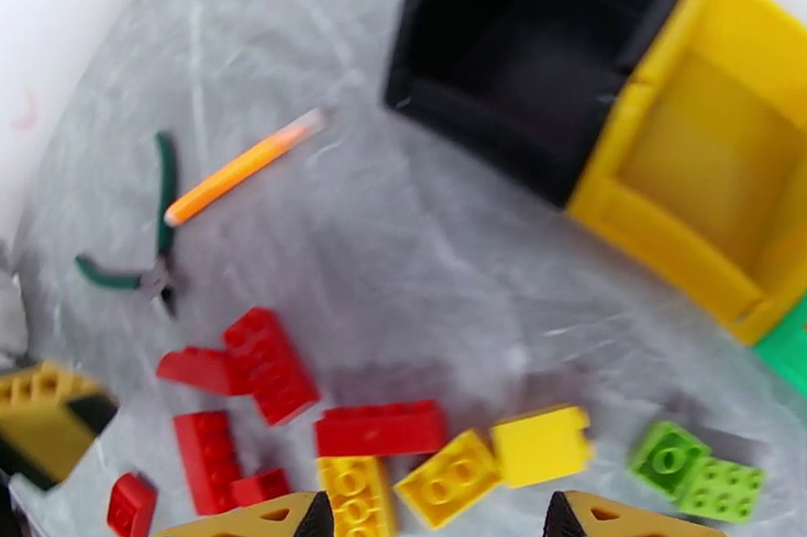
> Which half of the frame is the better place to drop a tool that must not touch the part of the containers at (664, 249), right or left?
left
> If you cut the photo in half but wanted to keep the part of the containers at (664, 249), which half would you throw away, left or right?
left
